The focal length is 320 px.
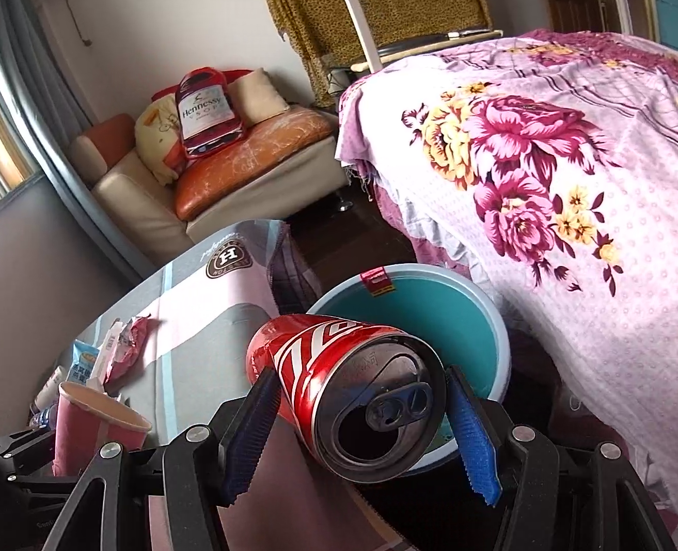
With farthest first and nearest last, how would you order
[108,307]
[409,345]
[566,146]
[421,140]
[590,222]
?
[108,307] → [421,140] → [566,146] → [590,222] → [409,345]

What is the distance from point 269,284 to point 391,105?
0.340m

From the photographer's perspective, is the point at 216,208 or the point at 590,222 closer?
the point at 590,222

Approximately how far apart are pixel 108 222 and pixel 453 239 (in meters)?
1.032

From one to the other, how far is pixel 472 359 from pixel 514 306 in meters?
0.089

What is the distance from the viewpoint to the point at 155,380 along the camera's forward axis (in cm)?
31.7

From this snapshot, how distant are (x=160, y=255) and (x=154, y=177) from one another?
370mm

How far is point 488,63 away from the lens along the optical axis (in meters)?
0.482

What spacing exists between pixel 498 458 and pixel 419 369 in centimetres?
4.5

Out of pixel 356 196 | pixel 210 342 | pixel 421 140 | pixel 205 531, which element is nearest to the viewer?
pixel 205 531

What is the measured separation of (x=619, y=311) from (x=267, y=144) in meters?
1.113

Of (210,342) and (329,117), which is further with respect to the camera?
(329,117)

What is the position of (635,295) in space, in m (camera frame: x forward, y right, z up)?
(0.167, 0.230, -0.012)

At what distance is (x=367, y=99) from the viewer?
0.520 meters

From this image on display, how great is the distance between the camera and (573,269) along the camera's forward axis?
0.236m

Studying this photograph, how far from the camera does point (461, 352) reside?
0.400 metres

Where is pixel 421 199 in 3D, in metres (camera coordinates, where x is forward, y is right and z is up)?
(0.492, 0.131, 0.124)

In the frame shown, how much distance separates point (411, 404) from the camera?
9.8 centimetres

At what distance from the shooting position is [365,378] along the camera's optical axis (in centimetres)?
9.5

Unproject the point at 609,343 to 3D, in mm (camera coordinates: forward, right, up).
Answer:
(200, 238, -57)

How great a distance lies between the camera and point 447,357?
1.409 ft

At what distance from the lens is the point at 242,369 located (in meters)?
0.279
